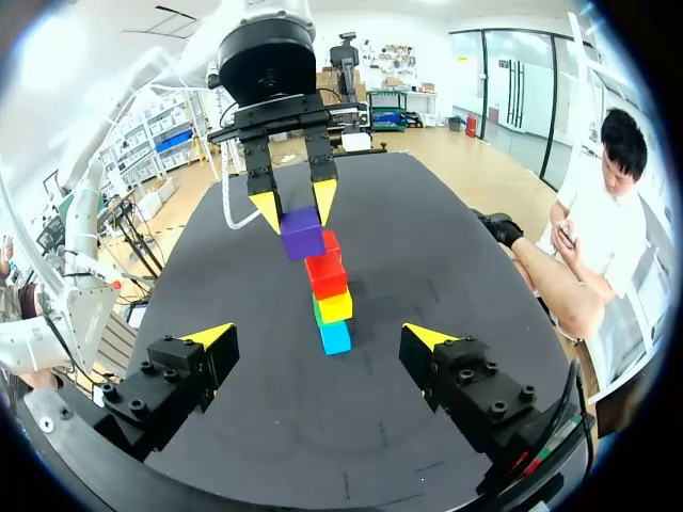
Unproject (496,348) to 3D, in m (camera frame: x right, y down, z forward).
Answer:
(0.221, 0.130, 0.209)

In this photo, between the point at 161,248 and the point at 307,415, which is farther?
the point at 161,248

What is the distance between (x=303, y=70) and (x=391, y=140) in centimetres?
364.2

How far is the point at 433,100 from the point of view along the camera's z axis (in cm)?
364.1

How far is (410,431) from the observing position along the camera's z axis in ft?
0.54

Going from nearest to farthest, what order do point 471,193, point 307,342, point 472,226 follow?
point 307,342
point 472,226
point 471,193

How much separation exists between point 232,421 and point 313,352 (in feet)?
0.45

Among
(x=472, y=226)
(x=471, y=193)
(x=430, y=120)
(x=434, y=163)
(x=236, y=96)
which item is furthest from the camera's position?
(x=430, y=120)

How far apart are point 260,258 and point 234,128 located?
256mm

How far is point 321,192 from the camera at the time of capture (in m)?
0.17

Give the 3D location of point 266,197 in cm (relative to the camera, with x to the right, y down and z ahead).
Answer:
(-4.8, -4.0, 17.3)

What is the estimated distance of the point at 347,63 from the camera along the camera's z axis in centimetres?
181.7

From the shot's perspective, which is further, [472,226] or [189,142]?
[189,142]

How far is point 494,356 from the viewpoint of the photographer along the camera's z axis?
202 mm

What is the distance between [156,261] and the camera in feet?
4.22

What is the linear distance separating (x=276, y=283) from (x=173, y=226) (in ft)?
7.63

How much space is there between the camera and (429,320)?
0.26 meters

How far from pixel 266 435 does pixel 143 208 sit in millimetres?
3128

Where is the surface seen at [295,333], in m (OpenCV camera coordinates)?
(-0.041, 0.110, 0.274)

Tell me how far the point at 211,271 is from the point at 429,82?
16.923 ft

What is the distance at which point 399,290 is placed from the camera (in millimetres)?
305

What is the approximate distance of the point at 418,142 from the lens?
3.11 metres

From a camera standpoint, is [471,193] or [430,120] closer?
[471,193]
